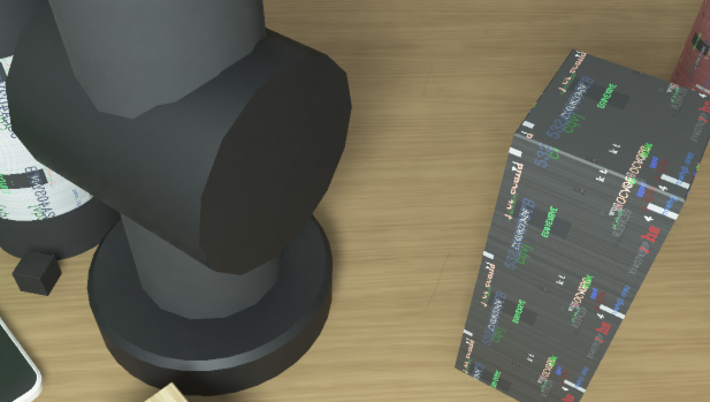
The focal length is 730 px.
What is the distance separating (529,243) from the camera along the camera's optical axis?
0.330 metres

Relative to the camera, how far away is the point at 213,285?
385 millimetres

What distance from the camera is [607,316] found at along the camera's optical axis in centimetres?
33.3

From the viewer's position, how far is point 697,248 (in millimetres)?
500

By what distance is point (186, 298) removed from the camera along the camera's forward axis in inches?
15.41

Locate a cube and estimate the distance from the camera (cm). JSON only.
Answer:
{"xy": [37, 273], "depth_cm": 44.4}

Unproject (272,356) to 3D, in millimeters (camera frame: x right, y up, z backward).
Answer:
(-46, -85, -400)

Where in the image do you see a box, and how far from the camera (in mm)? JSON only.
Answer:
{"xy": [579, 226], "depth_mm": 308}

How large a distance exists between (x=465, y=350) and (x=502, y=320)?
0.044 metres

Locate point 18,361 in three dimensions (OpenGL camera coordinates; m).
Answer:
(-0.190, -0.091, -0.414)

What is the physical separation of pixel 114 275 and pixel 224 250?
5.28 inches

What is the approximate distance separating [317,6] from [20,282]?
379 millimetres

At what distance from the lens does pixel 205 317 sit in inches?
15.95

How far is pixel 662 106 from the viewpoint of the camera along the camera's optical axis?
0.311m

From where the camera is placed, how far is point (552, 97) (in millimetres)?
312
